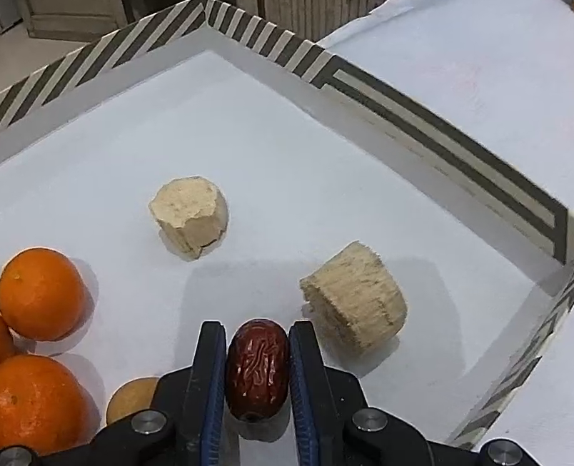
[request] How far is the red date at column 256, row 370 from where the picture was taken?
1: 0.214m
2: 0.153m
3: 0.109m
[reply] 3
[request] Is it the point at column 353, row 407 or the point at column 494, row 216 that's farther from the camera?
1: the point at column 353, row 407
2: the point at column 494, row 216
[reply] 2
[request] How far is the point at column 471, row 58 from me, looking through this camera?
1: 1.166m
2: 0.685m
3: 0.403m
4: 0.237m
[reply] 4
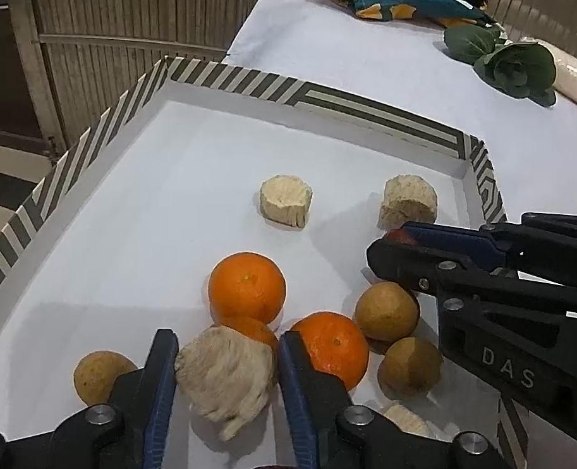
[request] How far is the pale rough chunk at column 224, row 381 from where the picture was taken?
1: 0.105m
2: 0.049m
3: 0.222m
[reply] 1
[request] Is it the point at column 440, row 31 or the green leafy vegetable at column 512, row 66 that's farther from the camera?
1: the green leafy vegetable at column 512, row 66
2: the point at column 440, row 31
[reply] 2
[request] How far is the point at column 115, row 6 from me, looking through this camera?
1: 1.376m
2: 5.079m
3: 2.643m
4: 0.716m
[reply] 4
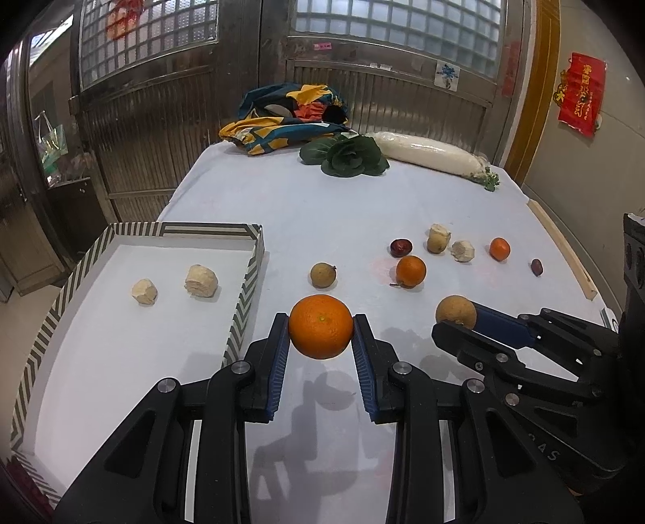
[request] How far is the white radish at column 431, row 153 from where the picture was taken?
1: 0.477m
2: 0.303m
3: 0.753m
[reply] 1
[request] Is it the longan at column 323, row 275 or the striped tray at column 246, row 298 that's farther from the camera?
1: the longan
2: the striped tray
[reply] 1
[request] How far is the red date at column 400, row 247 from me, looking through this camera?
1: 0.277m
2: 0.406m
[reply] 1
